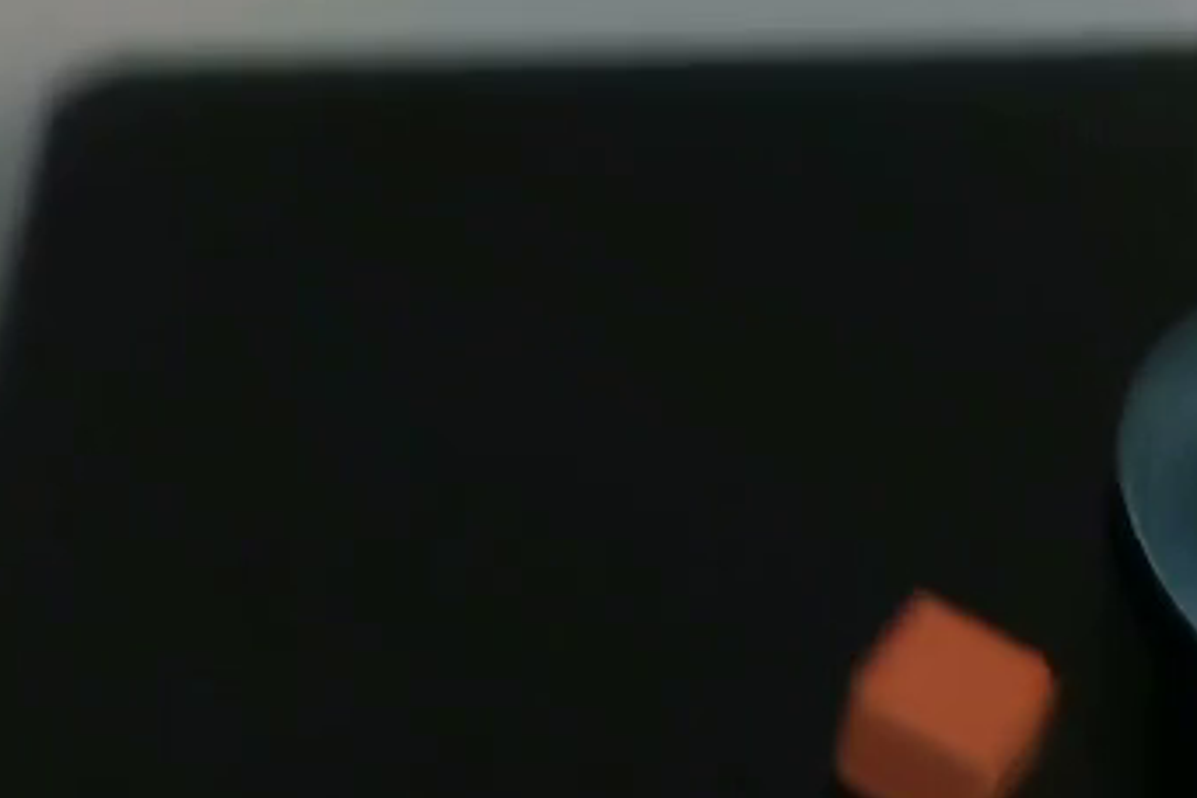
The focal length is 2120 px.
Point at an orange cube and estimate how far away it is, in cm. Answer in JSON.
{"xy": [946, 712], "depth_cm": 47.0}
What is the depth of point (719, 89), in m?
0.68
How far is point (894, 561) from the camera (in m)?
0.54
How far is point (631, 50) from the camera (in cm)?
69.0
